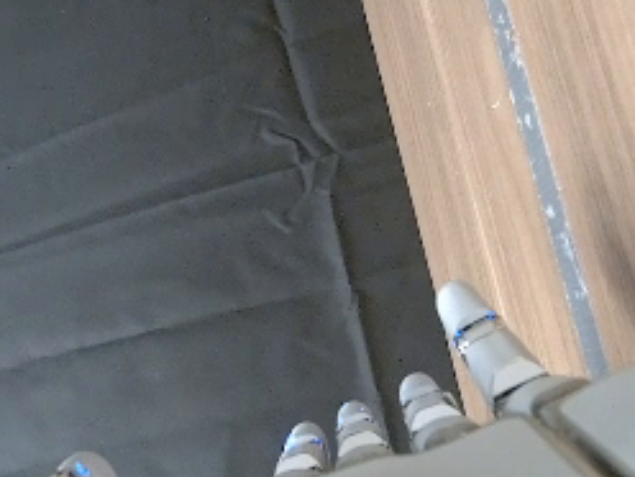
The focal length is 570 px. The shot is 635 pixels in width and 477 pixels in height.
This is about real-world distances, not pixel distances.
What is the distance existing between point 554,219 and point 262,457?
310mm

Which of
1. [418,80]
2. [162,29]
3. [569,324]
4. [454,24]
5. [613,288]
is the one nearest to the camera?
[613,288]

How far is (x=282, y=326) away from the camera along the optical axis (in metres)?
0.48

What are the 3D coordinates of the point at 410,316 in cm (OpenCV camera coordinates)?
(7.7, 6.3, 48.4)

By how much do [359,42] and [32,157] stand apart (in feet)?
1.05

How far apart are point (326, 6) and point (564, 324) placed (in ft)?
1.27

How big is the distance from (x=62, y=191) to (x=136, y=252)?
0.304ft

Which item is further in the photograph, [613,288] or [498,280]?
[498,280]

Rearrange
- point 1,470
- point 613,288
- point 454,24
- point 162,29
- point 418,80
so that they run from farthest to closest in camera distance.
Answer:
point 162,29
point 1,470
point 418,80
point 454,24
point 613,288

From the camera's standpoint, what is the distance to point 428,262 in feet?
1.62

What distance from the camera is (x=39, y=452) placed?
0.46 meters

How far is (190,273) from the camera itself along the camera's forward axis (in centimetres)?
49.8

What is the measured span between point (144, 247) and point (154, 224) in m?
0.02

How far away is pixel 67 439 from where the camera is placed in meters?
0.47

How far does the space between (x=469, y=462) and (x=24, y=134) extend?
1.868 feet

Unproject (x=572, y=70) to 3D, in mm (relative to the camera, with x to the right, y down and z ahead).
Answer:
(86, -51, 213)

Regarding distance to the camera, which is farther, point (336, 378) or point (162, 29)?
point (162, 29)

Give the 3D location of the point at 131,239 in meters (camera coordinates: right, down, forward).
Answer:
(-0.169, 0.003, 0.507)

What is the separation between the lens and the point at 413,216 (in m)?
0.50

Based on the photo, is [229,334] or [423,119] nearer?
[423,119]

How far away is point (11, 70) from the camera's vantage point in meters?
0.55

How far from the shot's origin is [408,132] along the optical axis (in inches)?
18.50

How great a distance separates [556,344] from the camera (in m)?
0.27
